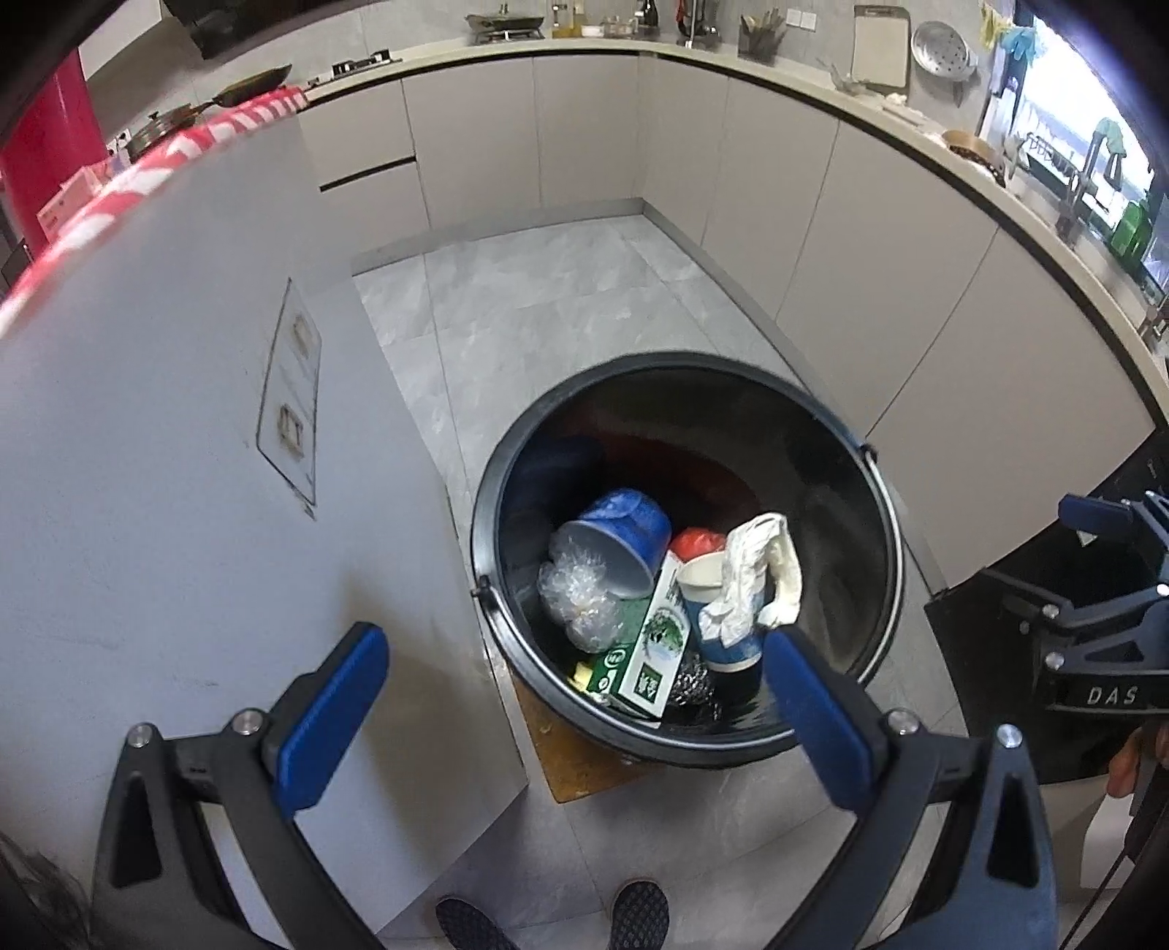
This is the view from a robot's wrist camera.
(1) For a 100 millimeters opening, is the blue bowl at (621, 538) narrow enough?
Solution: Yes
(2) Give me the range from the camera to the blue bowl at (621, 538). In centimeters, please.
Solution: 31.3 centimeters
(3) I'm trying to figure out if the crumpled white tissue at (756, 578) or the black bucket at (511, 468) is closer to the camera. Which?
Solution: The black bucket
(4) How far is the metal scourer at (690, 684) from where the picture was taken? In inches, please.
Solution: 12.7 inches
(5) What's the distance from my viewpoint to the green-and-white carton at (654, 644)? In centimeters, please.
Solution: 32.5 centimeters
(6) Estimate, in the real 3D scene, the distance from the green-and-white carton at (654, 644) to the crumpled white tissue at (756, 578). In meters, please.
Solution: 0.093 meters
